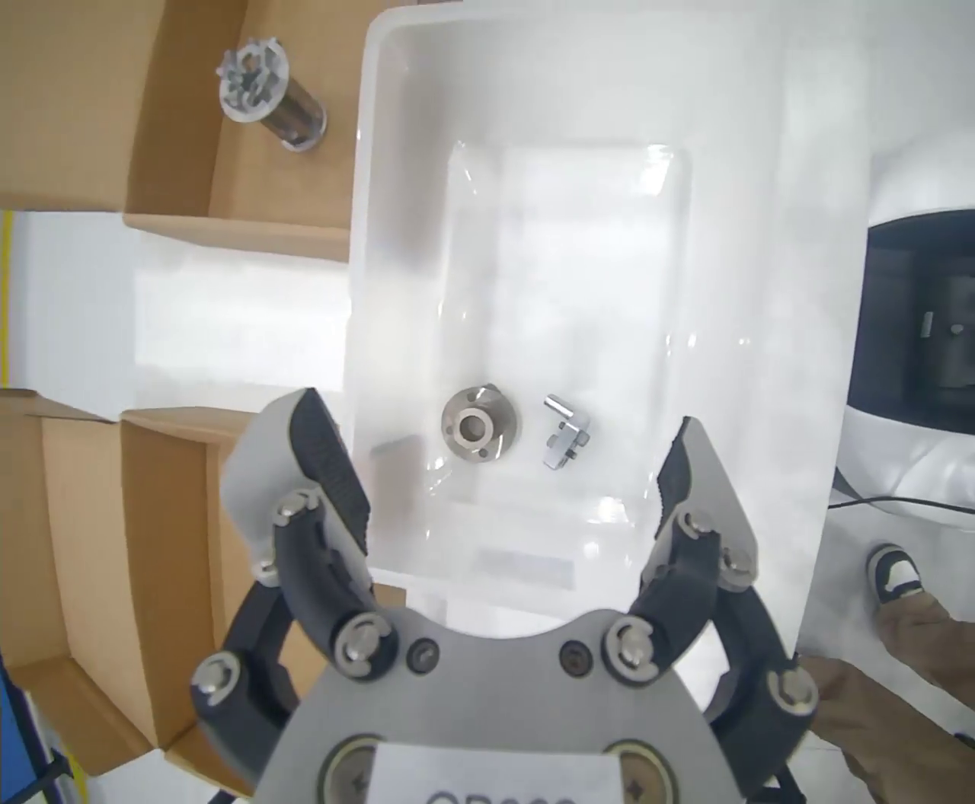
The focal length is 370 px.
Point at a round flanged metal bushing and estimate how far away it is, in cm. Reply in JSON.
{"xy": [481, 424], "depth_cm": 25.6}
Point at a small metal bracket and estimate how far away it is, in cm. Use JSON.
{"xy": [566, 440], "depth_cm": 24.9}
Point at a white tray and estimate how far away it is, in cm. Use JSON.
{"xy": [396, 151], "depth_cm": 20.1}
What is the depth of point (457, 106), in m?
0.228
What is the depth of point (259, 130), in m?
0.278
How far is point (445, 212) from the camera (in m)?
0.258
